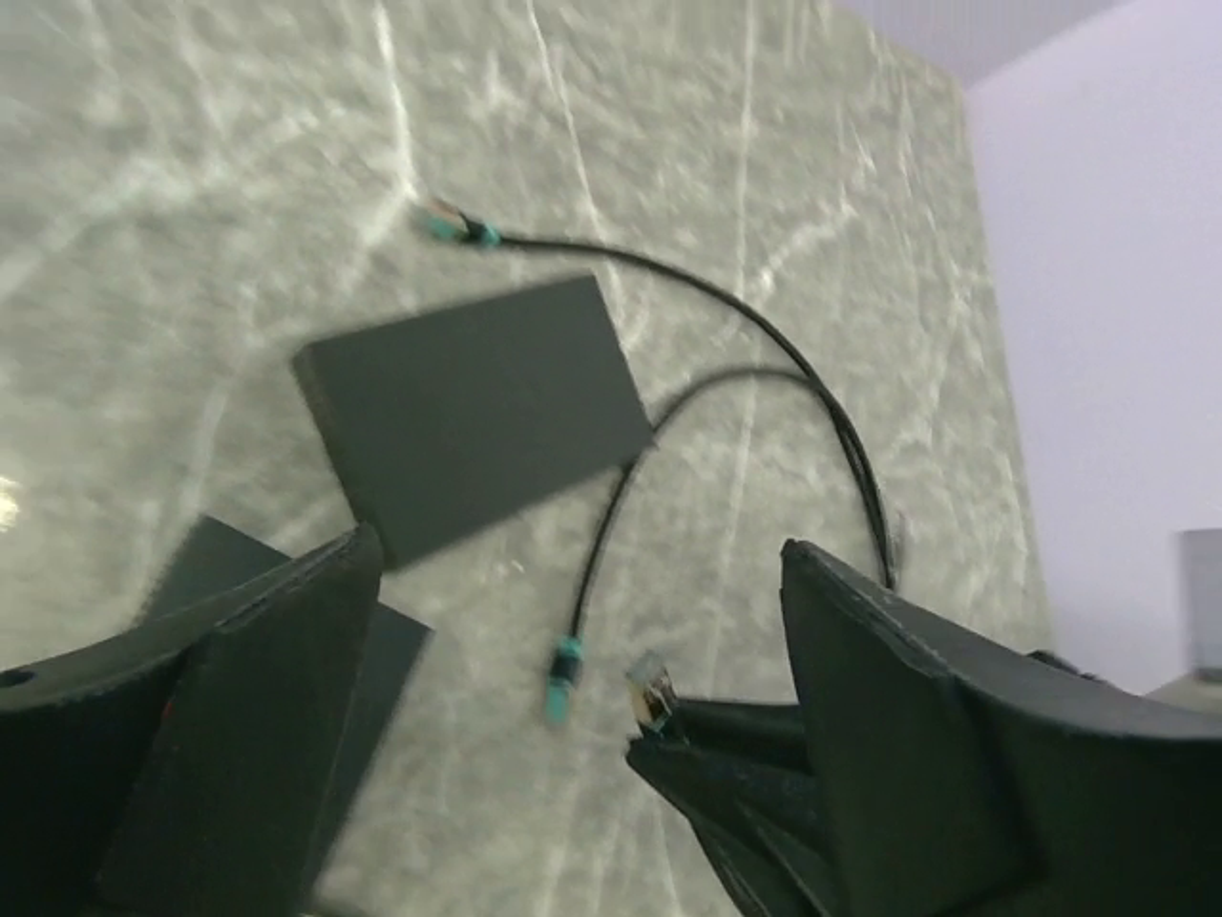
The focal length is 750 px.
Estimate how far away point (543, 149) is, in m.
0.41
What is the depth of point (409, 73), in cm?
36.9
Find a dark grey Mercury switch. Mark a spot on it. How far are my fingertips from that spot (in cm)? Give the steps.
Where the fingertips would meet: pixel (578, 552), depth ≈ 14.9 cm
Dark grey Mercury switch: pixel (464, 411), depth ≈ 33.3 cm
Forward = object depth - fingertip depth = 33.3 - 14.9 = 18.4 cm
Right of the fingertips ≈ -5.8 cm
Down from the fingertips ≈ -4.1 cm
Total distance = √(forward² + right² + down²) = √(18.4² + (-5.8)² + (-4.1)²) = 19.7 cm
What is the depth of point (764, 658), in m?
0.46
